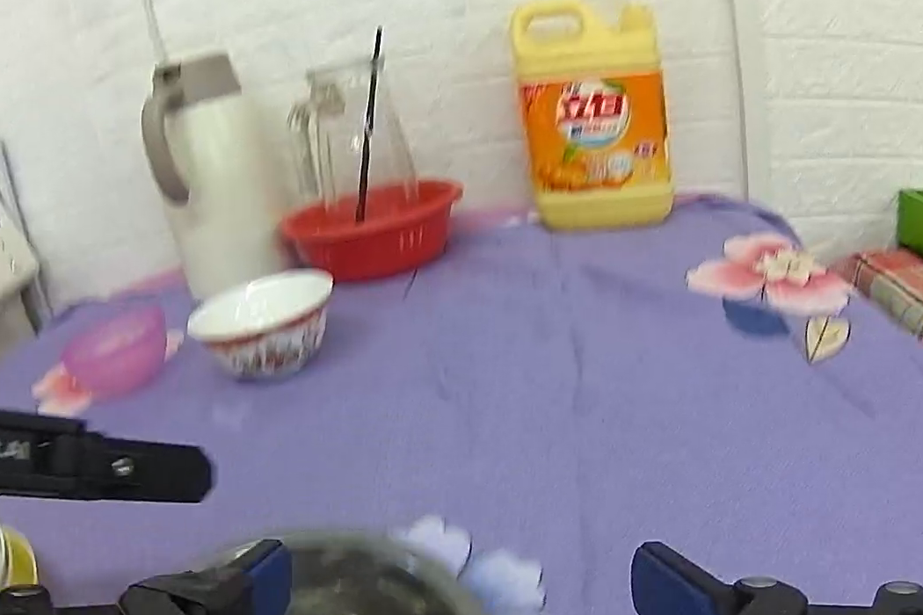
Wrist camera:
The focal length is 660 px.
[request] To pan the camera from the yellow detergent bottle @ <591, 82> toward the white jug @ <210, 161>, which way should it not turn, left or right?
[reply] right
[request] If a cloth is pulled across the picture starting from the left edge, which gets covered first: the yellow detergent bottle @ <591, 82> or the white jug?
[reply] the white jug
